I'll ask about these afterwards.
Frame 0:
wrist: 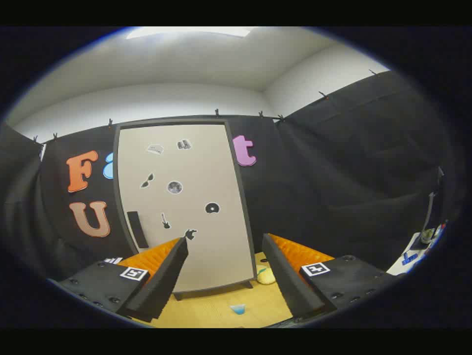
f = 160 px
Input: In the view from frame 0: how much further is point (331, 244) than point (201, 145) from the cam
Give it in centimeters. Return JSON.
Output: {"estimate_cm": 37.2}
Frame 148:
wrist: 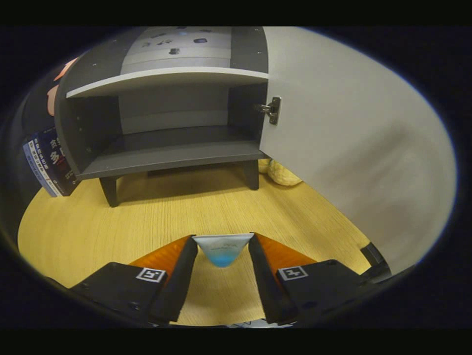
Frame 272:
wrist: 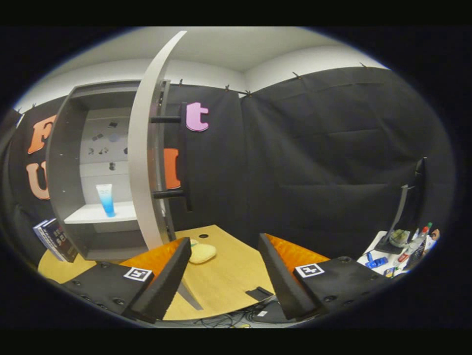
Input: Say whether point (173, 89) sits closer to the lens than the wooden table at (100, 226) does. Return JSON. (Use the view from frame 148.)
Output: {"estimate": false}
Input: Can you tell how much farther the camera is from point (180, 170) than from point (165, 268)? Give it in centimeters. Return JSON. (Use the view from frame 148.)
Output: {"estimate_cm": 31.2}
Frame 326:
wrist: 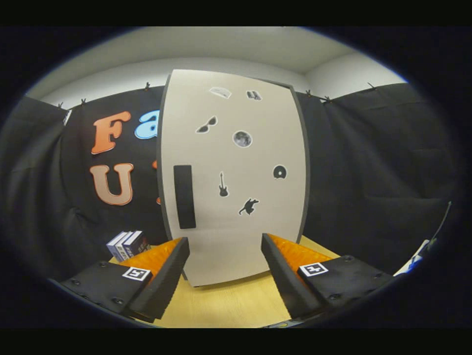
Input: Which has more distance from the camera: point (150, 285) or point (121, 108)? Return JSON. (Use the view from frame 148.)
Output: {"estimate": "point (121, 108)"}
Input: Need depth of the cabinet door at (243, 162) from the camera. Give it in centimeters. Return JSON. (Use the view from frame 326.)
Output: {"estimate_cm": 34.4}
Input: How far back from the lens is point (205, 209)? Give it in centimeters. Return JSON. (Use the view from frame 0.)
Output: {"estimate_cm": 47.5}
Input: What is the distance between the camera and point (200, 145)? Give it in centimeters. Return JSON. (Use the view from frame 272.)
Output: {"estimate_cm": 116.6}
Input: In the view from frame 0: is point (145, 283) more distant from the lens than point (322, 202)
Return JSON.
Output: {"estimate": false}
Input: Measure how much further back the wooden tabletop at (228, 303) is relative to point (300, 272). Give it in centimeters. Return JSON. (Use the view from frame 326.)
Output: {"estimate_cm": 27.5}
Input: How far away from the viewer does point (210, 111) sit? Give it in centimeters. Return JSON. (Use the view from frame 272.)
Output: {"estimate_cm": 121.1}
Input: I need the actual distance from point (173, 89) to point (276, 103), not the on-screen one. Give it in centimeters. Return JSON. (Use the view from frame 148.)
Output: {"estimate_cm": 35.6}
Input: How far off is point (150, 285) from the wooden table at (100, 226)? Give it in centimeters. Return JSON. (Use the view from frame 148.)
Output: {"estimate_cm": 26.5}
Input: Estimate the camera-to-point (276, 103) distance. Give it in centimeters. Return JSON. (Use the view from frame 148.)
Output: {"estimate_cm": 26.7}
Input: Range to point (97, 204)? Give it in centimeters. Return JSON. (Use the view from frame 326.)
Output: {"estimate_cm": 63.1}
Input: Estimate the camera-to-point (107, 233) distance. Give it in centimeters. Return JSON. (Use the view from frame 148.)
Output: {"estimate_cm": 20.1}
